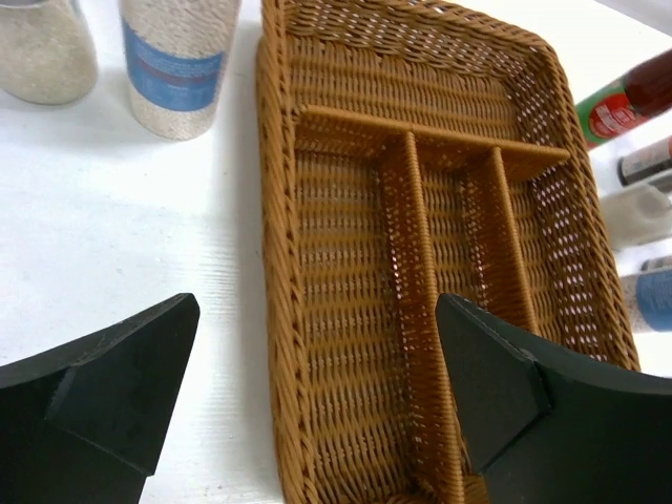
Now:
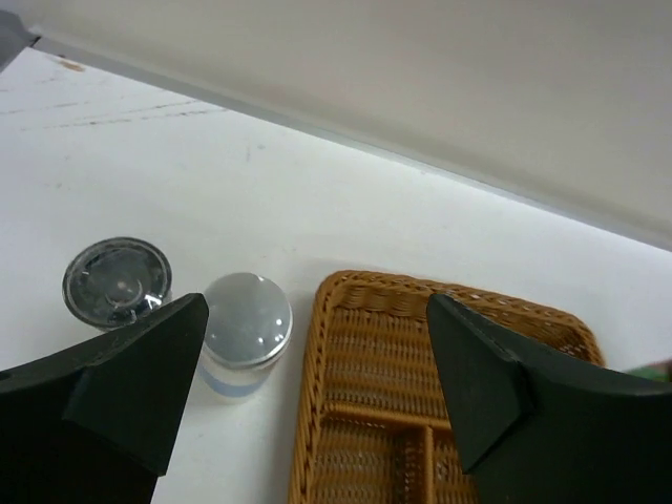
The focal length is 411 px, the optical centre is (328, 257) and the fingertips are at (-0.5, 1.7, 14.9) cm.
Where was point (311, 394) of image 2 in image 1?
[278, 95]
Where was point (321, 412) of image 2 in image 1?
[293, 119]
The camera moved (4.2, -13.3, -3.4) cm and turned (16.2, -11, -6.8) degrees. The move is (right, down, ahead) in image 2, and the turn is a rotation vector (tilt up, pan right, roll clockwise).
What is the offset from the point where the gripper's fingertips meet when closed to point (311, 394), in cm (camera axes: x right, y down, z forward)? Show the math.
Match in image 1: (278, 95)
Lens distortion: small
Corrected for the turn = (278, 95) rotated by (-16.2, 11, 6.8) degrees = (370, 219)
Shift in y = 219 − 394 = -175 px
Pixels from centre = 219 − 257 = -38 px
Depth = (focal length × move down − pixels from centre × move ahead) / shift = (411 × (-13.3) − (-38) × (-3.4)) / (-175) = (-5466.3 − 129.2) / (-175) = -5595.5 / (-175) = 32.0 cm
Right of the camera = (x − centre x) × depth / focal length = (311 − 328) × 32.0 / 411 = -1.3 cm
Down from the camera = (y − centre y) × depth / focal length = (394 − 257) × 32.0 / 411 = 10.7 cm
From the fingertips = (right, down, depth) − fingertips = (-1.3, 10.7, 32.0) − (-0.5, 1.7, 14.9) = (-0.8, 9.0, 17.1) cm
Between the fingers? no
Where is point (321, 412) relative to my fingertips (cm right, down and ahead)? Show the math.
Match in image 1: (293, 119)
Lens distortion: small
Corrected for the turn = (293, 119) rotated by (-16.2, 11, 6.8) degrees = (381, 241)
Shift in y = 241 − 412 = -171 px
Pixels from centre = 241 − 257 = -16 px
Depth = (focal length × move down − pixels from centre × move ahead) / shift = (411 × (-13.3) − (-16) × (-3.4)) / (-171) = (-5466.3 − 54.4) / (-171) = -5520.7 / (-171) = 32.3 cm
Right of the camera = (x − centre x) × depth / focal length = (321 − 328) × 32.3 / 411 = -0.6 cm
Down from the camera = (y − centre y) × depth / focal length = (412 − 257) × 32.3 / 411 = 12.2 cm
From the fingertips = (right, down, depth) − fingertips = (-0.6, 12.2, 32.3) − (-0.5, 1.7, 14.9) = (-0.1, 10.5, 17.4) cm
Between the fingers? no
